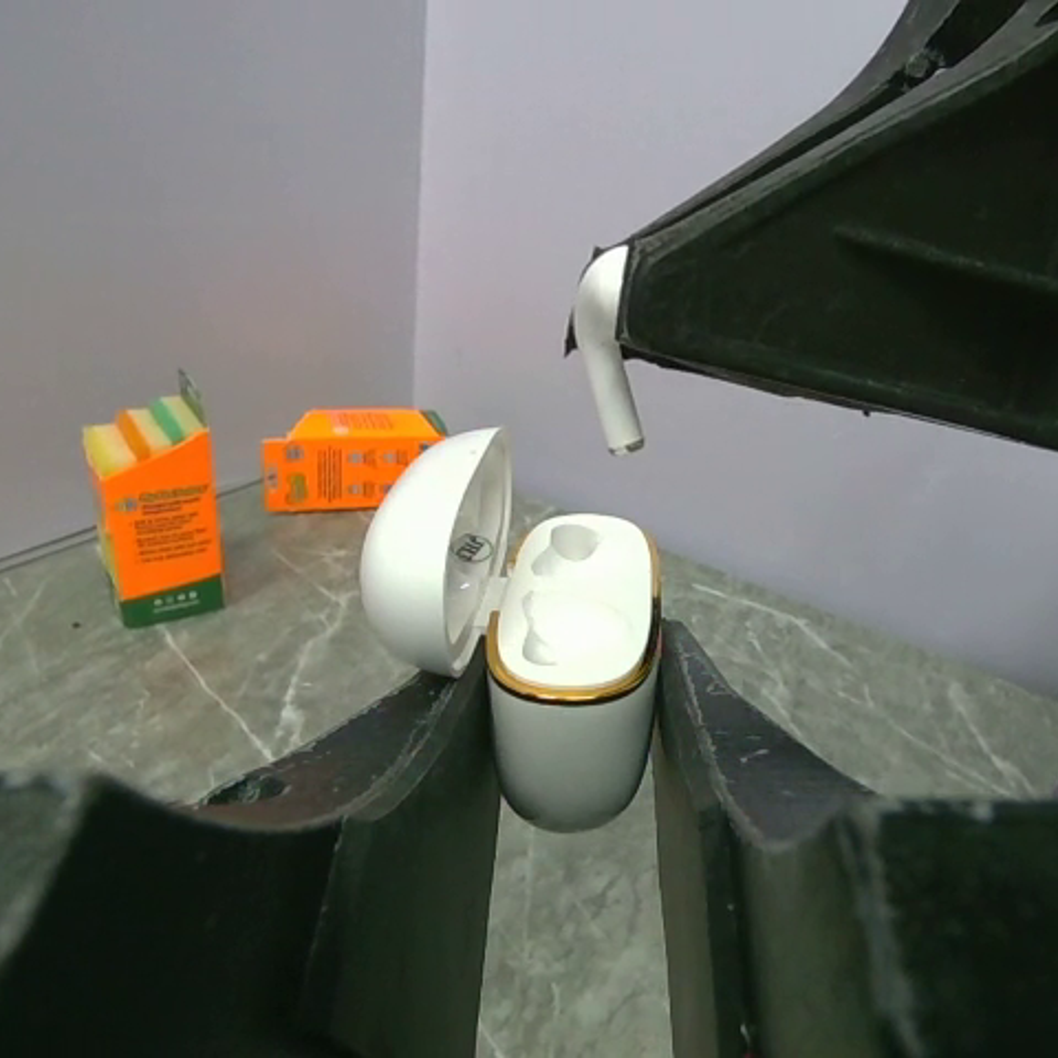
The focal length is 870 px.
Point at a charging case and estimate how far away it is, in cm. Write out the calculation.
Position in the image: (565, 618)
Opposite edges: (415, 461), (645, 754)
Span in pixels = √((645 - 415)² + (754 - 461)²) = 372 px
True span ≈ 5.0 cm
Distance = focal length × true span / span in pixels = 870 × 5.0 / 372 = 11.7 cm
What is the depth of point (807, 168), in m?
0.12
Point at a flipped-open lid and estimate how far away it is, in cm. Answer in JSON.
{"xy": [433, 552], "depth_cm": 10.4}
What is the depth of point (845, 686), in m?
0.65
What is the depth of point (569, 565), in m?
0.13
